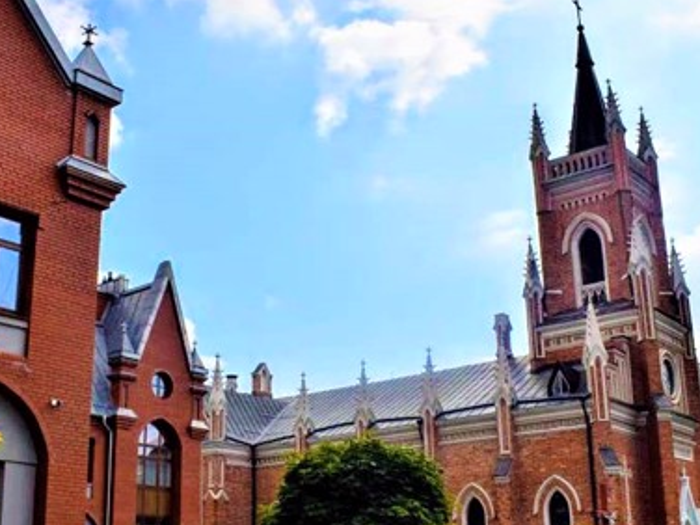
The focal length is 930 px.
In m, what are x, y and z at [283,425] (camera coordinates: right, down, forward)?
(-3.55, 8.74, 49.81)

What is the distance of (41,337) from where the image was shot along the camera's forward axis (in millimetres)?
14046

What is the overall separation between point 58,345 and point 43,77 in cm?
439

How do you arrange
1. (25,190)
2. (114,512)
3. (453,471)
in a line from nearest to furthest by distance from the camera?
(25,190), (114,512), (453,471)

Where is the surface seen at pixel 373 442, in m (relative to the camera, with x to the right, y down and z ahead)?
(0.46, 3.53, 18.25)

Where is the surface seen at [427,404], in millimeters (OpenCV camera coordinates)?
(3423, 6318, 41308)

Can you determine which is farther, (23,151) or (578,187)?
(578,187)

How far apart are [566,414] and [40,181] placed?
89.2ft

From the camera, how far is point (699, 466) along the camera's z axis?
4096 centimetres

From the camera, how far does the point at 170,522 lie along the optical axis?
87.4ft

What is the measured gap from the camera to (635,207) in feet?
144

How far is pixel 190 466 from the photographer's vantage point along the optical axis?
27831 mm

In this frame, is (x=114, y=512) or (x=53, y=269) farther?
(x=114, y=512)

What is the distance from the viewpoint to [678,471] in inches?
1502

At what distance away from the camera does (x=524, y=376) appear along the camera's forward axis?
41932 mm

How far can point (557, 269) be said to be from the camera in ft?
144

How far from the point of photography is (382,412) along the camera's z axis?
46762mm

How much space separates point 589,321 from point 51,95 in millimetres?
27278

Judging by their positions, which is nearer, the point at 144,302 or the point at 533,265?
the point at 144,302

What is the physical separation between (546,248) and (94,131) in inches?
1256

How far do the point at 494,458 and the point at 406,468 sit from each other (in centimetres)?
2191

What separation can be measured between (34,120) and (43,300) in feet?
9.62

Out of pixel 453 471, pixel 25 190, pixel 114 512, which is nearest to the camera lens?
pixel 25 190
